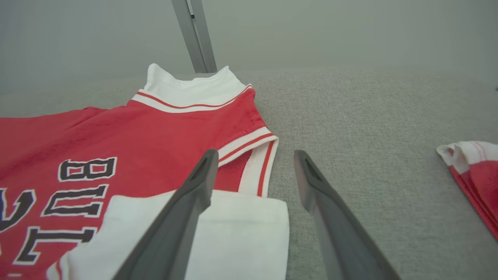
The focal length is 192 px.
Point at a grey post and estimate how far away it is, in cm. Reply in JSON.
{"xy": [194, 35], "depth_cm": 56.5}
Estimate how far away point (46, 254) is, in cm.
12.9
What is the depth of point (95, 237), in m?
0.132
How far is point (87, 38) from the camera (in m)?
0.589
